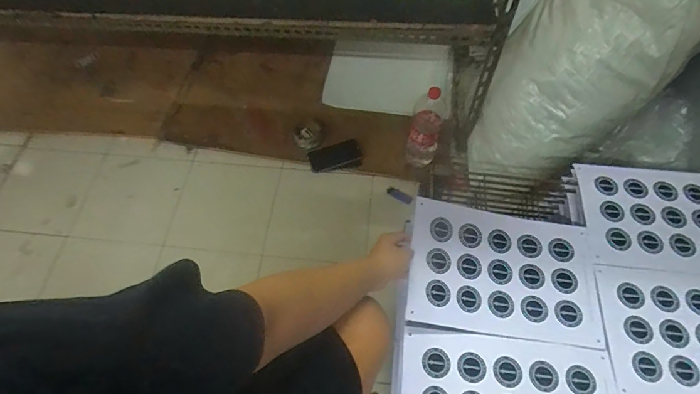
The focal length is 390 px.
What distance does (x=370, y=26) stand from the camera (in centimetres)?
85.7

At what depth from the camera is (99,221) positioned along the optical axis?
1.208 meters

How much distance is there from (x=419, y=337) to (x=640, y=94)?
2.678ft

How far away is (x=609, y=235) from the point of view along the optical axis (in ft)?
2.343

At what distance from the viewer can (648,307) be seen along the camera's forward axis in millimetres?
654

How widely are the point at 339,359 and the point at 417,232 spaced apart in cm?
28.0

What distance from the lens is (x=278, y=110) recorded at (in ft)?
4.616

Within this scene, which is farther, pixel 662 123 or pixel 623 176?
pixel 662 123

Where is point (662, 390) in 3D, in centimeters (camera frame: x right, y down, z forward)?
(48.1, 29.7, 59.8)

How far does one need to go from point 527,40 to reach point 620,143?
0.403 meters

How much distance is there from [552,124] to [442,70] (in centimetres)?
52.5

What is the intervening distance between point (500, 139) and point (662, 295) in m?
0.557

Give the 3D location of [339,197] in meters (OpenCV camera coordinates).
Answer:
(-0.035, 0.001, 1.232)

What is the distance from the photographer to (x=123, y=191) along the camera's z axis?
1.271 m

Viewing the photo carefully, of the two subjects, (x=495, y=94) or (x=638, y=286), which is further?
(x=495, y=94)

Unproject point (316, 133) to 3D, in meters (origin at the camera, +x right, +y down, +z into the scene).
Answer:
(-0.109, -0.206, 1.260)

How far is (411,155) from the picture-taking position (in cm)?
120.0

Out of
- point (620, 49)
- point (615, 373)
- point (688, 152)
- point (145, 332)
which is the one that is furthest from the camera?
point (688, 152)

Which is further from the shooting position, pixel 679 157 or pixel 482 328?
pixel 679 157

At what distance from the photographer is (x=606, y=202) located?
2.449ft

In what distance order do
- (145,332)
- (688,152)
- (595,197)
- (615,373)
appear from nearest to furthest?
1. (145,332)
2. (615,373)
3. (595,197)
4. (688,152)

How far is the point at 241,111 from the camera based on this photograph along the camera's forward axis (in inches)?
55.08

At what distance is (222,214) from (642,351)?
1.101m
